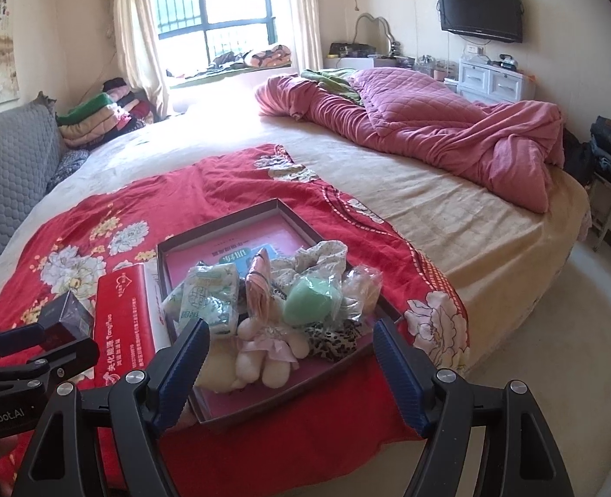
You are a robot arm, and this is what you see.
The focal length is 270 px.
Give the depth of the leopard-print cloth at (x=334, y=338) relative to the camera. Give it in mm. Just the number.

263

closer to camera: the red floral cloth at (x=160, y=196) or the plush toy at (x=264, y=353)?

plush toy

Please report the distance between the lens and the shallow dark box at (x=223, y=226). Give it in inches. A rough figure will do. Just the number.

17

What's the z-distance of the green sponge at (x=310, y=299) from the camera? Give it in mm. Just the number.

240

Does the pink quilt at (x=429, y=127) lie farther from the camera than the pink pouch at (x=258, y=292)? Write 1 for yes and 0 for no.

1

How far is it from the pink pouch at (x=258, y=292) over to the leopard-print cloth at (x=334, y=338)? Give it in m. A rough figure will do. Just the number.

0.10

